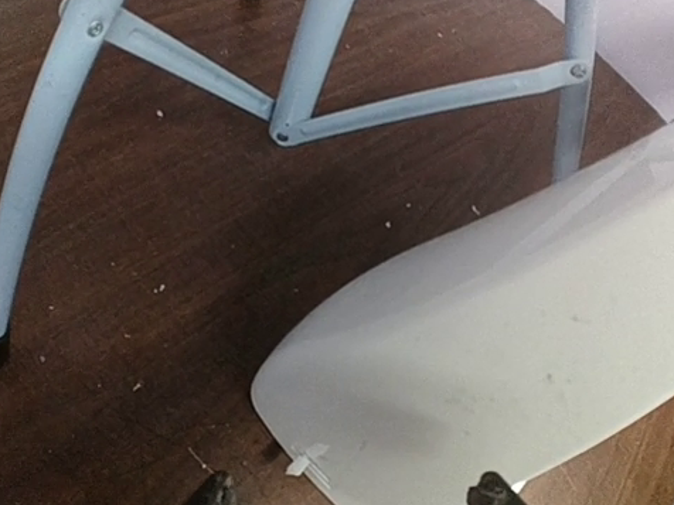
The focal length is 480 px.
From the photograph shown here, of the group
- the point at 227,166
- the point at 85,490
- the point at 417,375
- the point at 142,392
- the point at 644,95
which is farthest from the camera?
the point at 644,95

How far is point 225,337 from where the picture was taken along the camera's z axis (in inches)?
8.43

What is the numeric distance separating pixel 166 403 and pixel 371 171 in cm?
17.9

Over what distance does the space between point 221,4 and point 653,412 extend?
43.8 centimetres

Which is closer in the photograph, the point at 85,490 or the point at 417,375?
the point at 417,375

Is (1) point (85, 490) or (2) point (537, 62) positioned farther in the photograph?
(2) point (537, 62)

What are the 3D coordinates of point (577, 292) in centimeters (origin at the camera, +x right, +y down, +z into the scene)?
(4.1, 0.7, 7.4)

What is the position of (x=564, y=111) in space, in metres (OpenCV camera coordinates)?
(0.101, -0.063, 0.189)

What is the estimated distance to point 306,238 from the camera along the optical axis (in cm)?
25.3

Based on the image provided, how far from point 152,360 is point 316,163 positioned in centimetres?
14.7

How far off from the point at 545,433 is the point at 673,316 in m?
0.041

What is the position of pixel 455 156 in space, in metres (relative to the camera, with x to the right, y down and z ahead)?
(0.082, -0.067, 0.320)

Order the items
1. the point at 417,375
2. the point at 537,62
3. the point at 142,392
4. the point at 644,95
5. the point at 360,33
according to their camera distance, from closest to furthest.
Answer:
1. the point at 417,375
2. the point at 142,392
3. the point at 360,33
4. the point at 537,62
5. the point at 644,95

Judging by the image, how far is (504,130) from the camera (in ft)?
1.161

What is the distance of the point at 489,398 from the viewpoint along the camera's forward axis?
9.7 centimetres

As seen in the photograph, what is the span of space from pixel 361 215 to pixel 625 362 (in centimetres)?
20.7

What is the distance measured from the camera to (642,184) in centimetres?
6.6

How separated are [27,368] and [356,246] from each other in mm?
177

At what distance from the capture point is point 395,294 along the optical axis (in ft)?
0.405

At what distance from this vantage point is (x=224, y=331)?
0.215m

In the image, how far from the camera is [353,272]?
25.1 centimetres

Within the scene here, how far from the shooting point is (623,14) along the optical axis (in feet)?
1.653

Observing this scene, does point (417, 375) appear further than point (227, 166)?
No
